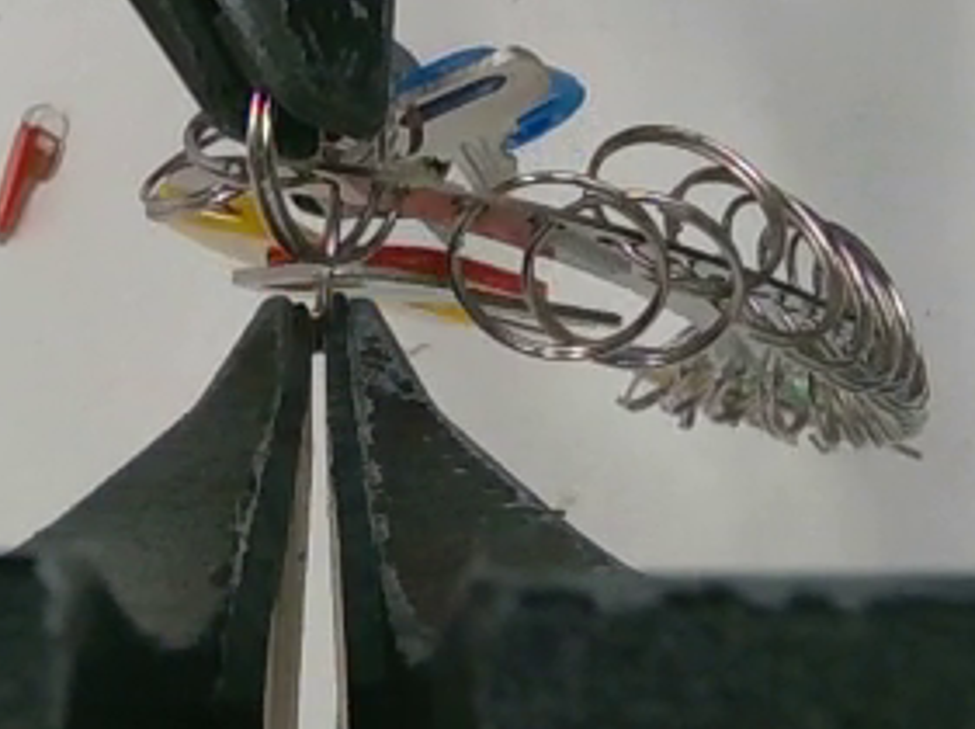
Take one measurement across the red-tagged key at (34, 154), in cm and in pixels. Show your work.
Real span ≈ 6.0 cm
Edge pixels: (6, 240), (51, 105)
Span in the image = √((51 - 6)² + (240 - 105)²) = 142 px
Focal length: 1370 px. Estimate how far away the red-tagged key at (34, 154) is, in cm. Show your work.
Depth = focal length × real span / span in the image = 1370 × 6.0 / 142 = 57.9 cm
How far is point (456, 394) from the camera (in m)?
0.453
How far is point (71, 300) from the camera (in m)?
0.552
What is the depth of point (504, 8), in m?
0.473
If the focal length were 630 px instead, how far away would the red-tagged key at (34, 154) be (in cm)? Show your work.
Depth = focal length × real span / span in the image = 630 × 6.0 / 142 = 26.6 cm
